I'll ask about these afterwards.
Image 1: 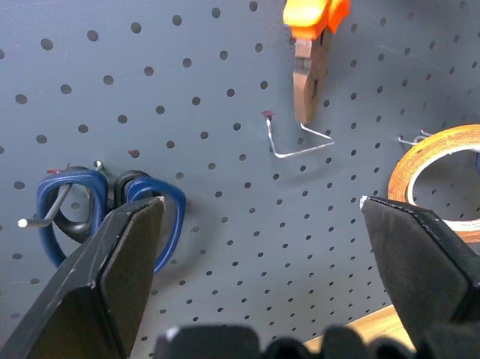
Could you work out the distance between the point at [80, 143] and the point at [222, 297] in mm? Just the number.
196
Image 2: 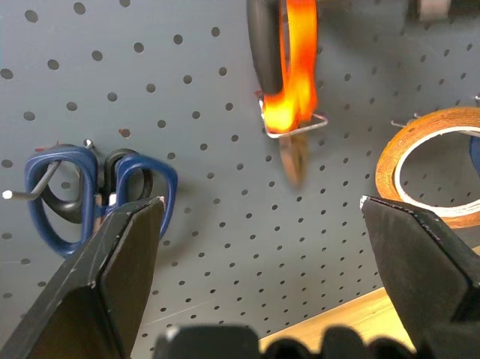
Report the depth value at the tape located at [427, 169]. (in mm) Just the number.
326
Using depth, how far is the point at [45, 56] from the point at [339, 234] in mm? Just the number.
310
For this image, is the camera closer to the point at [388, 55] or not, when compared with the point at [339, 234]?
yep
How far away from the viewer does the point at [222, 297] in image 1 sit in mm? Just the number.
296
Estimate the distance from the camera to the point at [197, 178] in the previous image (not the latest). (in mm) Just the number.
236
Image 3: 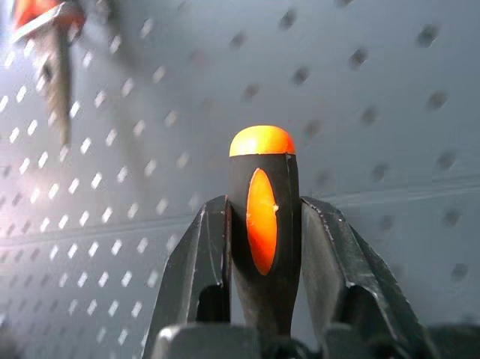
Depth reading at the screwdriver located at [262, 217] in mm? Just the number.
90
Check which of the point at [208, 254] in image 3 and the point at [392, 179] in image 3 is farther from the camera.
point at [392, 179] in image 3
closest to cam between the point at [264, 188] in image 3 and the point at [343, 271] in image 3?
point at [343, 271] in image 3
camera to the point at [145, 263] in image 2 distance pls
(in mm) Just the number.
85
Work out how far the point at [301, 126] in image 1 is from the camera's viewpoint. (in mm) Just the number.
246
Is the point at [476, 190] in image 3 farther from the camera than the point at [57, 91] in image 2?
nope
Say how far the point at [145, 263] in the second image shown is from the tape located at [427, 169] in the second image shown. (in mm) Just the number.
340
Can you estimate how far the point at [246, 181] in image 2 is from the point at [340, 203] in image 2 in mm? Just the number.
114
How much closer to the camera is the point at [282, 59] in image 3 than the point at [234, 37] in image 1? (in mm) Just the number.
61
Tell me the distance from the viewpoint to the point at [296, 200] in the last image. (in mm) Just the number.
93
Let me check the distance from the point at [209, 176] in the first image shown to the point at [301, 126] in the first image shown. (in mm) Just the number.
87
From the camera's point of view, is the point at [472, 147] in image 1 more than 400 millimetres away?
nope
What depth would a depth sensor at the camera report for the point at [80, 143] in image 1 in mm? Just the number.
199
